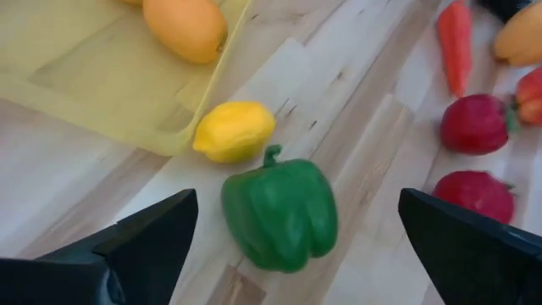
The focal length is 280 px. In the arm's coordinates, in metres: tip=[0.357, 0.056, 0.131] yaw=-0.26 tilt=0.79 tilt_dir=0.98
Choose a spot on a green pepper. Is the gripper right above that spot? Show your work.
Green pepper: pixel (279, 211)
Spot straight below the gripper: (254, 227)
Gap right in the picture ≈ 0.013 m
Gap up in the picture ≈ 0.010 m
Picture right, in the arm's axes = (cos(yaw), sin(yaw)) = (cos(-0.26), sin(-0.26)) = (0.966, -0.257)
Picture up, in the arm's axes = (-sin(yaw), cos(yaw)) = (0.257, 0.966)
Move = gap right · picture right + gap up · picture up = 0.013 · (0.966, -0.257) + 0.010 · (0.257, 0.966) = (0.015, 0.006) m
Goal = tip + move = (0.357, 0.056) + (0.015, 0.006) = (0.372, 0.062) m
Length of the move = √(0.015² + 0.006²) = 0.016 m
Lined up (within 0.02 m)? 0.016 < 0.02, so yes
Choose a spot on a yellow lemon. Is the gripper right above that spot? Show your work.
Yellow lemon: pixel (235, 131)
Spot straight below the gripper: (254, 227)
Gap right in the picture ≈ -0.014 m
Gap up in the picture ≈ 0.074 m
Picture right, in the arm's axes = (cos(yaw), sin(yaw)) = (cos(-0.26), sin(-0.26)) = (0.966, -0.257)
Picture up, in the arm's axes = (-sin(yaw), cos(yaw)) = (0.257, 0.966)
Move = gap right · picture right + gap up · picture up = -0.014 · (0.966, -0.257) + 0.074 · (0.257, 0.966) = (0.005, 0.075) m
Goal = tip + move = (0.357, 0.056) + (0.005, 0.075) = (0.362, 0.131) m
Length of the move = √(0.005² + 0.075²) = 0.075 m
Lined up (within 0.02 m)? 0.075 ≥ 0.02, so no
